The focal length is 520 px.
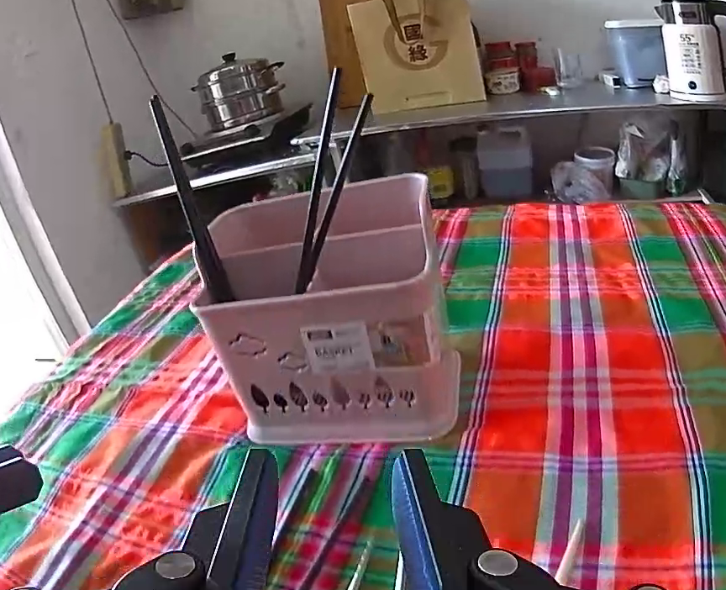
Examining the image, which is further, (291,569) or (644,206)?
(644,206)

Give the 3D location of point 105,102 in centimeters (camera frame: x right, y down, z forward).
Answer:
(-80.1, -62.9, 141.6)

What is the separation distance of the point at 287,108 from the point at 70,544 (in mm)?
1440

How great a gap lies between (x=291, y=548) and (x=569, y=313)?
0.910ft

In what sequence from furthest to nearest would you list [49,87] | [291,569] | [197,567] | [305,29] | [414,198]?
[305,29] > [49,87] > [414,198] > [291,569] > [197,567]

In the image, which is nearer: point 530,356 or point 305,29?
point 530,356

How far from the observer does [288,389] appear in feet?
1.058

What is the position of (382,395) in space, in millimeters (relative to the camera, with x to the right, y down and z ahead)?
(12, 61, 311)

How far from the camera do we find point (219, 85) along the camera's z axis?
1.375 m

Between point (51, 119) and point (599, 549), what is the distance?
1.585 m

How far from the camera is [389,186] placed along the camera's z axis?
0.340m

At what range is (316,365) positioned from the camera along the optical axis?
30.5cm

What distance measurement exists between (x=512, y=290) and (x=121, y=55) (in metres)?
1.593

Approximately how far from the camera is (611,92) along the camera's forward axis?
115.2 centimetres

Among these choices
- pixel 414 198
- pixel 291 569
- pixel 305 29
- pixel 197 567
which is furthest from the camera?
pixel 305 29

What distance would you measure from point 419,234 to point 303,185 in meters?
1.147

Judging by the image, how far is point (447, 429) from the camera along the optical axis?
12.48 inches

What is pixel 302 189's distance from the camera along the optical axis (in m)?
1.409

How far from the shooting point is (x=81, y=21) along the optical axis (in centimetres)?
129.2

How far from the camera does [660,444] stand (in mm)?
255

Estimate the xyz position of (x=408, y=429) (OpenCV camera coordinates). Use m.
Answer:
(0.029, 0.084, 0.318)

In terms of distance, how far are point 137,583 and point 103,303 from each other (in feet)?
5.237

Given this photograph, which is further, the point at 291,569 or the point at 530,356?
the point at 530,356
